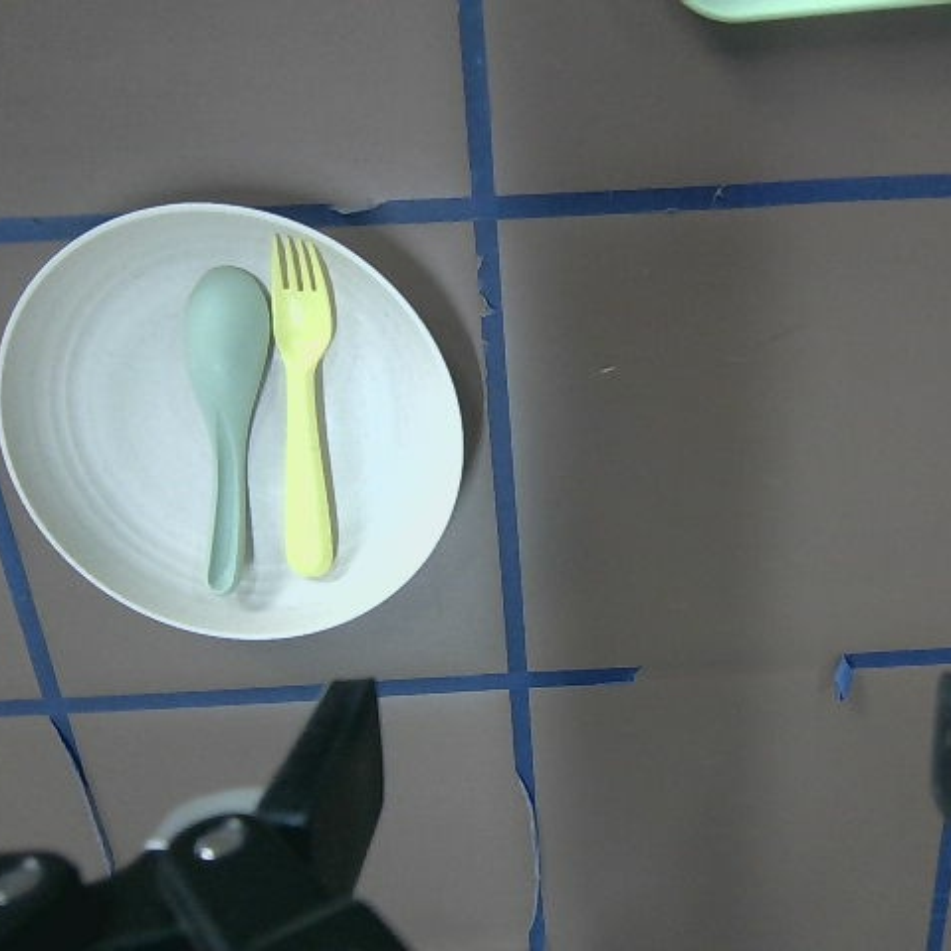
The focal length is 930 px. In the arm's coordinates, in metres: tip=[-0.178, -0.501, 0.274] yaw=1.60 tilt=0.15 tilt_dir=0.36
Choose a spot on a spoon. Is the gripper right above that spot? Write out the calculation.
Spoon: at (226, 312)
Spot straight below the gripper: (596, 350)
Gap right in the image ≈ -0.159 m
Gap up in the image ≈ 0.022 m
Image right, in the arm's axes = (cos(yaw), sin(yaw)) = (cos(1.60), sin(1.60)) = (-0.029, 1.000)
Image up, in the arm's axes = (-sin(yaw), cos(yaw)) = (-1.000, -0.029)
Move = gap right × image right + gap up × image up = -0.159 × (-0.029, 1.000) + 0.022 × (-1.000, -0.029) = (-0.017, -0.160) m
New position = tip + move = (-0.178, -0.501) + (-0.017, -0.160) = (-0.195, -0.661) m
Distance to move = √((-0.017)² + (-0.160)²) = 0.161 m
Lined up (within 0.02 m)? 0.161 ≥ 0.02, so no
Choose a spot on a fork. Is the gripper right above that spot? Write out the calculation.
Fork: at (302, 296)
Spot straight below the gripper: (596, 350)
Gap right in the image ≈ -0.124 m
Gap up in the image ≈ 0.029 m
Image right, in the arm's axes = (cos(yaw), sin(yaw)) = (cos(1.60), sin(1.60)) = (-0.029, 1.000)
Image up, in the arm's axes = (-sin(yaw), cos(yaw)) = (-1.000, -0.029)
Move = gap right × image right + gap up × image up = -0.124 × (-0.029, 1.000) + 0.029 × (-1.000, -0.029) = (-0.025, -0.125) m
New position = tip + move = (-0.178, -0.501) + (-0.025, -0.125) = (-0.203, -0.626) m
Distance to move = √((-0.025)² + (-0.125)²) = 0.127 m
Lined up (within 0.02 m)? 0.127 ≥ 0.02, so no
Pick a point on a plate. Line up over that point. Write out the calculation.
Plate: at (100, 421)
Spot straight below the gripper: (596, 350)
Gap right in the image ≈ -0.227 m
Gap up in the image ≈ -0.027 m
Image right, in the arm's axes = (cos(yaw), sin(yaw)) = (cos(1.60), sin(1.60)) = (-0.029, 1.000)
Image up, in the arm's axes = (-sin(yaw), cos(yaw)) = (-1.000, -0.029)
Move = gap right × image right + gap up × image up = -0.227 × (-0.029, 1.000) + (-0.027) × (-1.000, -0.029) = (0.034, -0.226) m
New position = tip + move = (-0.178, -0.501) + (0.034, -0.226) = (-0.144, -0.727) m
Distance to move = √(0.034² + (-0.226)²) = 0.229 m
Already lined up (within 0.02 m)? 0.229 ≥ 0.02, so no
